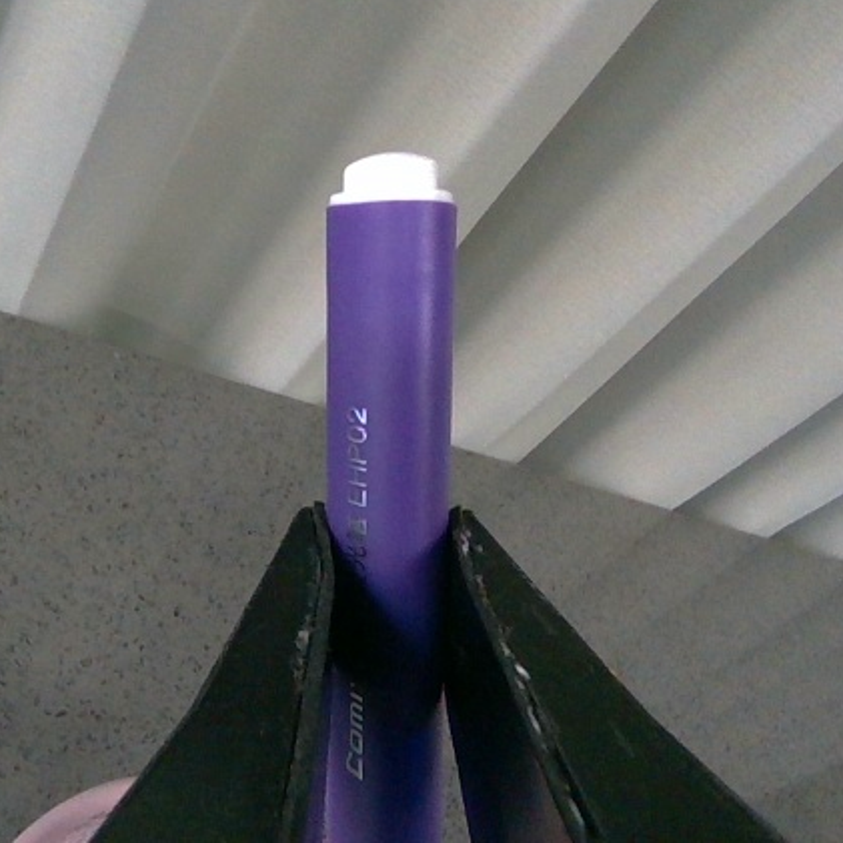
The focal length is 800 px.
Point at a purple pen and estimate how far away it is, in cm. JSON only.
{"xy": [393, 221], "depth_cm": 8.6}
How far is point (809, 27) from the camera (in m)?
0.359
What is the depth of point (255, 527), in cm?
38.5
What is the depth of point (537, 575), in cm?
48.6
